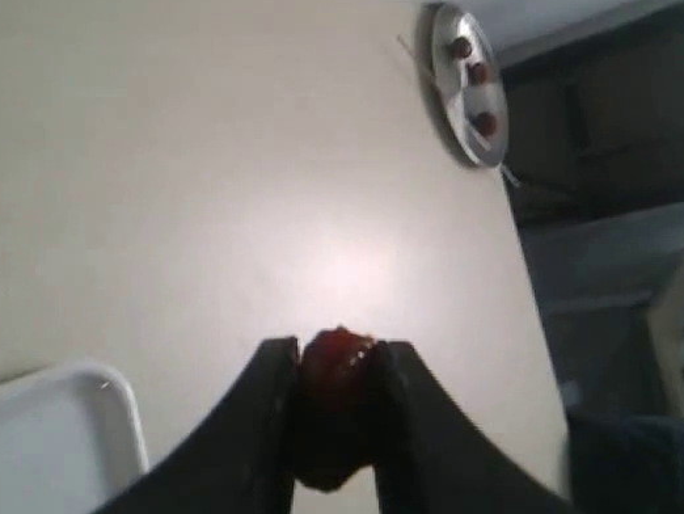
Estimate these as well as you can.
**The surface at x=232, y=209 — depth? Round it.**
about 42 centimetres

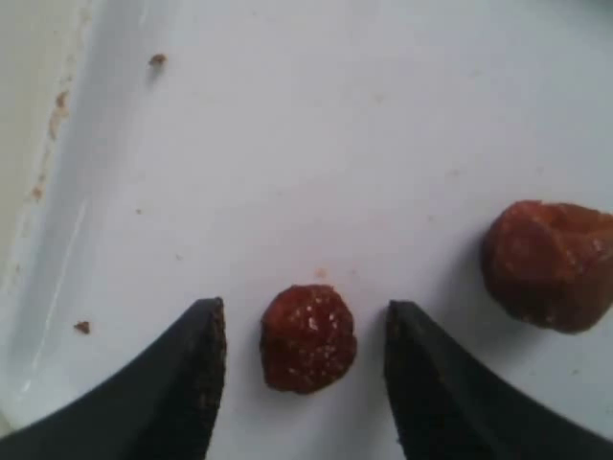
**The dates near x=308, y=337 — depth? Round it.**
about 11 centimetres

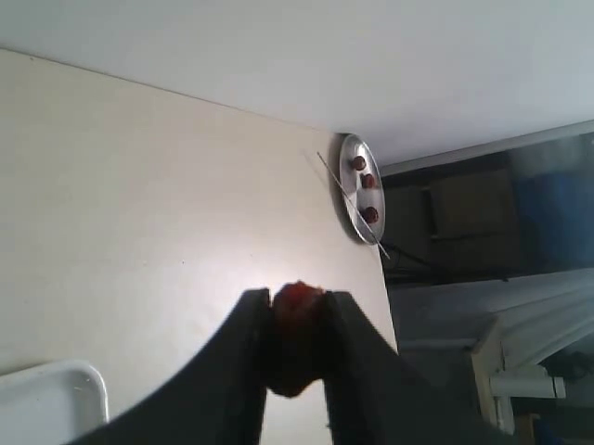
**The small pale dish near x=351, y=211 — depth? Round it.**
about 77 centimetres

